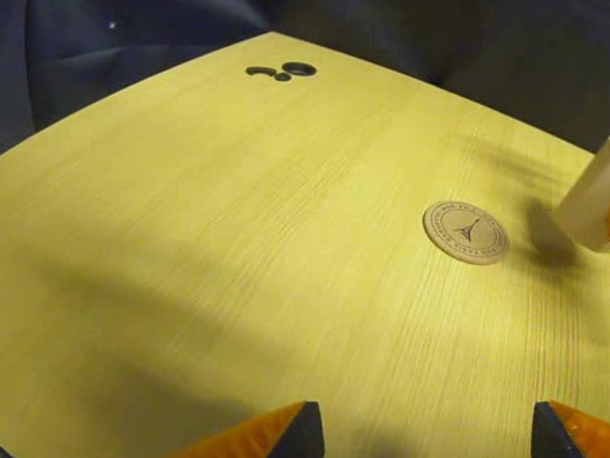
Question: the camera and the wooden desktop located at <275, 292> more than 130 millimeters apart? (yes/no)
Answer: Yes

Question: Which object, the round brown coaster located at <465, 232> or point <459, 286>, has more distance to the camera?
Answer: round brown coaster located at <465, 232>

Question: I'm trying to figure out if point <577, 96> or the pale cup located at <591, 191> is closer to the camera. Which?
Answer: pale cup located at <591, 191>

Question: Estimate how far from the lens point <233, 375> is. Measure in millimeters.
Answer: 256

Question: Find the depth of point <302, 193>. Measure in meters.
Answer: 0.406

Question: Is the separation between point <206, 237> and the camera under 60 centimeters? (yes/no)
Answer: Yes

